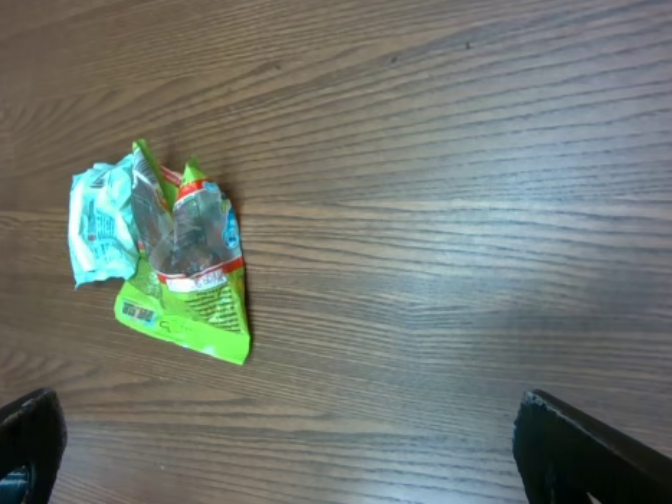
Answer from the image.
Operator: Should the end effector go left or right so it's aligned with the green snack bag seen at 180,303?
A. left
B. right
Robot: A. left
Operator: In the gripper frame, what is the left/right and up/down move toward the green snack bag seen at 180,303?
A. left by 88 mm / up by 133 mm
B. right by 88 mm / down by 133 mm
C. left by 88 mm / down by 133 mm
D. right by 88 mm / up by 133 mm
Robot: C. left by 88 mm / down by 133 mm
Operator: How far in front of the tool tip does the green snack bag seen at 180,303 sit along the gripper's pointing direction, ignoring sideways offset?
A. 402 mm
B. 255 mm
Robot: B. 255 mm
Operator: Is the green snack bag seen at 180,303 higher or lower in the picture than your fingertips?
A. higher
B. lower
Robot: A. higher
